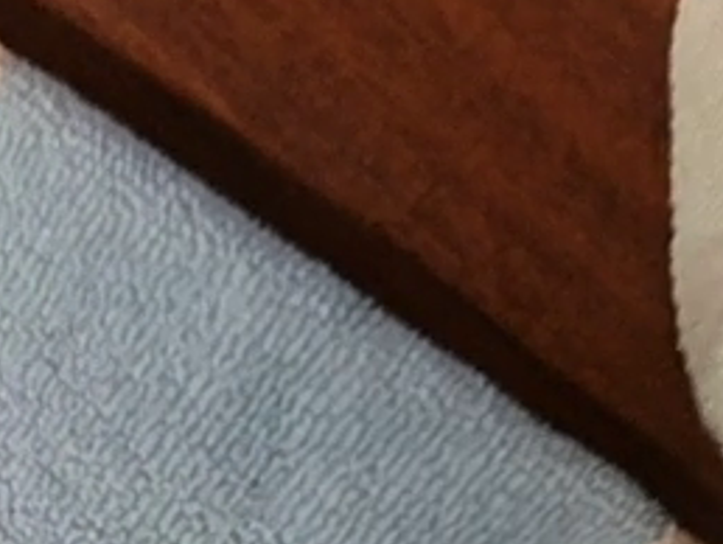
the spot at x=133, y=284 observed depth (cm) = 11
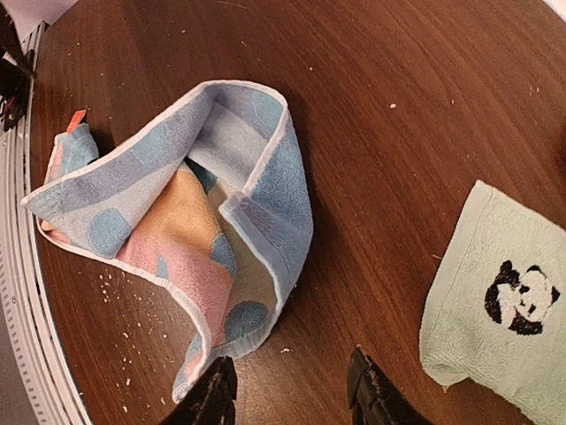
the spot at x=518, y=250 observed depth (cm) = 17
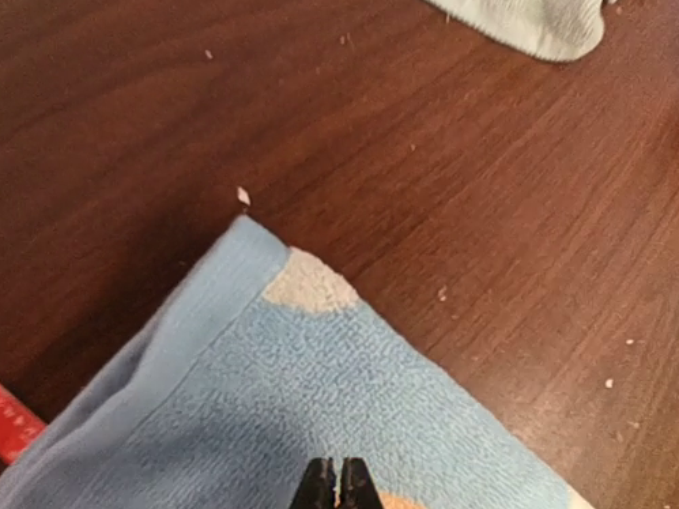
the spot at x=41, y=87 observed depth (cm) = 12
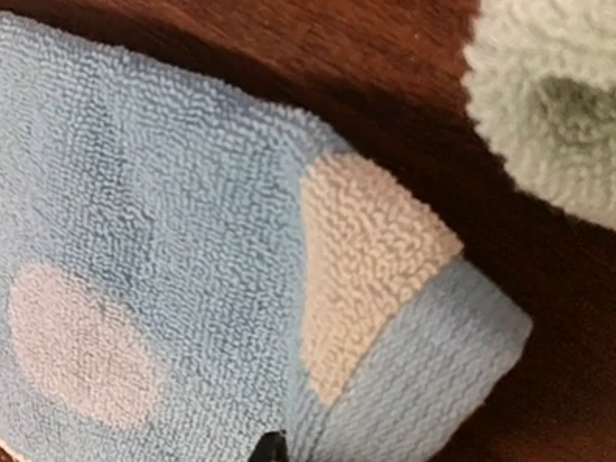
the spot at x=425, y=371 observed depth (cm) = 7
